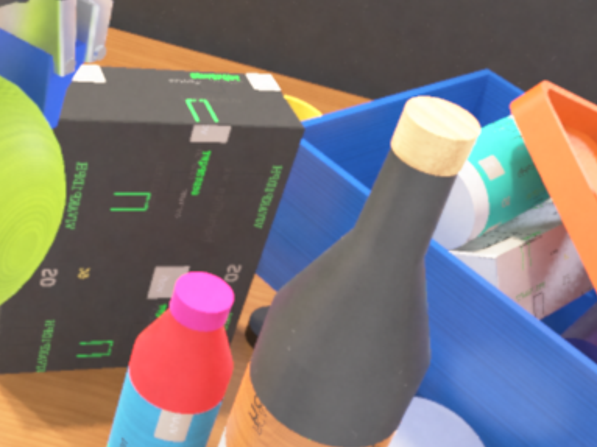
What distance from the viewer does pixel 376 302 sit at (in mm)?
442

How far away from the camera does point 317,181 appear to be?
2.403ft

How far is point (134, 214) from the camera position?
23.62 inches

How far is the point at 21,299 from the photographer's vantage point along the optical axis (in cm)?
60.9

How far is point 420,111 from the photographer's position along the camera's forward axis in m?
0.416

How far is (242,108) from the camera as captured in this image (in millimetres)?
603

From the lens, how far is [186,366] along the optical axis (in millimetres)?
528

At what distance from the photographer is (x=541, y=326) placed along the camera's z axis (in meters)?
0.643

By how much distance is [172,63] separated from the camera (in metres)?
1.030
